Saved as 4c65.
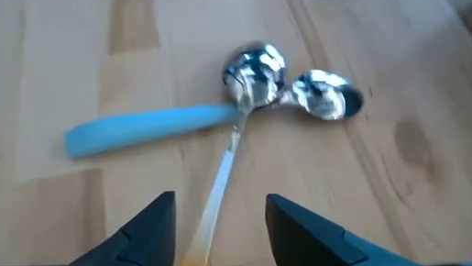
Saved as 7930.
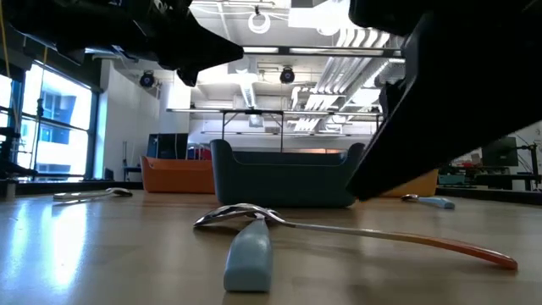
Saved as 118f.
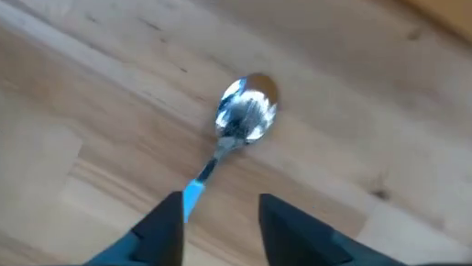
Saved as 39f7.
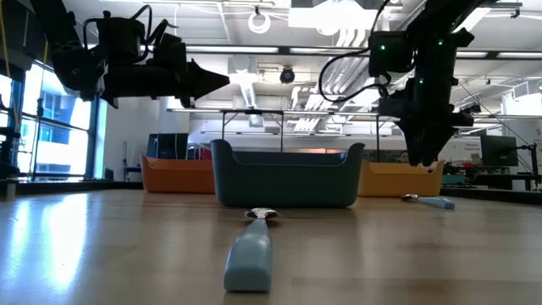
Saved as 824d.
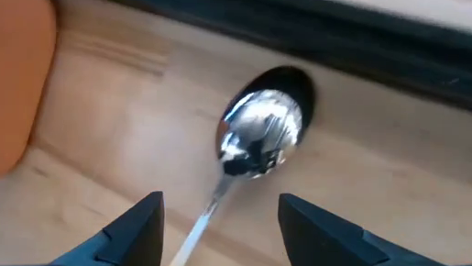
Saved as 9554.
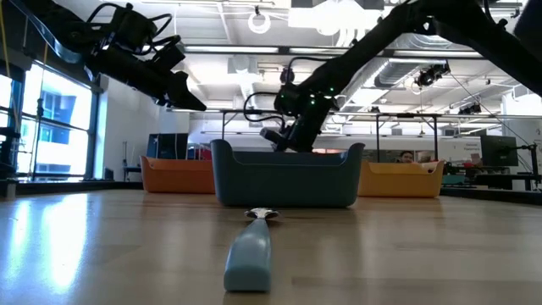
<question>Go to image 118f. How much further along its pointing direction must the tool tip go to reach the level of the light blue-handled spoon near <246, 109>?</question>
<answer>6.9 cm.</answer>
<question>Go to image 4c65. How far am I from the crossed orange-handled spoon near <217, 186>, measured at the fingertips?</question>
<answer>3.2 cm.</answer>
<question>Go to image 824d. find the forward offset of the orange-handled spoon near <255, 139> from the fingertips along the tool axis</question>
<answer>1.9 cm.</answer>
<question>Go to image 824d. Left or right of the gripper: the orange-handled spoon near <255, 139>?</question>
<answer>Right.</answer>
